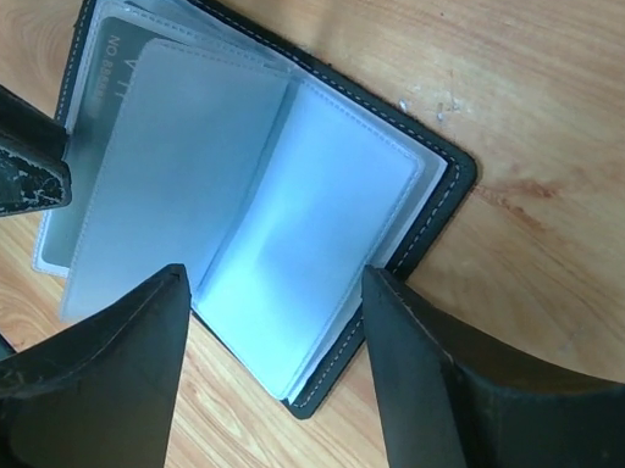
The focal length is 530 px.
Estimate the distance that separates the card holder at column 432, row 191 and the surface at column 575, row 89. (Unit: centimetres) Just about 4.0 cm.
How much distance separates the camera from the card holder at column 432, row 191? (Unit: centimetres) It's roughly 13.8 cm from the lens.
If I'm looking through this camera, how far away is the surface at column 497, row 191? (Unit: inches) Its depth is about 5.3 in.
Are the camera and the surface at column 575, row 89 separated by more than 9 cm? yes
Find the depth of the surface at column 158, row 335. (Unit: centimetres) Roughly 11.1 cm from the viewpoint.
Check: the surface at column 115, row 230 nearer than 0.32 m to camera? yes
